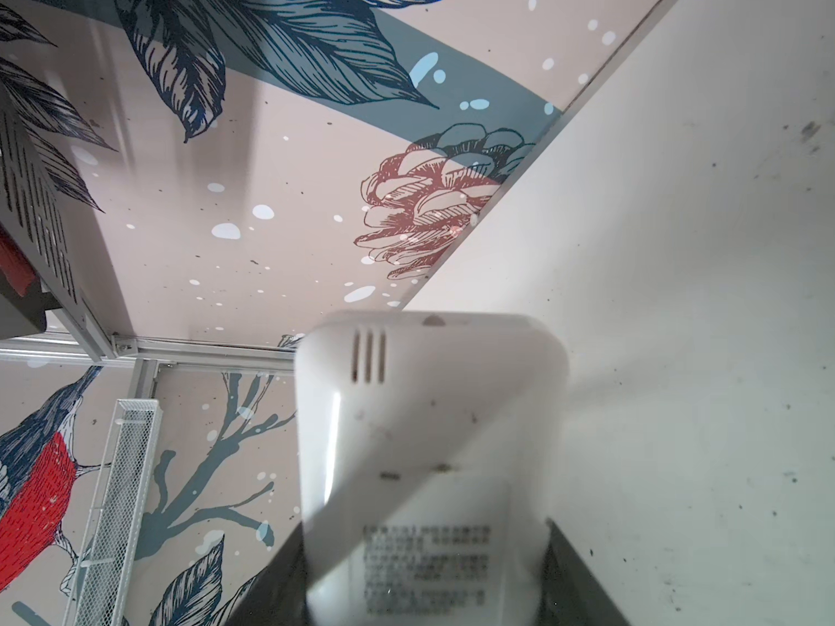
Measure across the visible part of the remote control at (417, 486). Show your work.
Physical size ~ 4.9 cm
Edge pixels: (299, 486), (543, 486)
Apparent size = 543 - 299 = 244 px
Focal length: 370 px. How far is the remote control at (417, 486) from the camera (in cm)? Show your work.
Distance from the camera = focal length * physical size / apparent size = 370 * 4.9 / 244 = 7.4 cm
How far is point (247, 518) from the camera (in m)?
0.663
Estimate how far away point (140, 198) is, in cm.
39.1
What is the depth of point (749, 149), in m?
0.178
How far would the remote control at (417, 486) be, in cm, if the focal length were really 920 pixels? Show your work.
Distance from the camera = focal length * physical size / apparent size = 920 * 4.9 / 244 = 18.5 cm
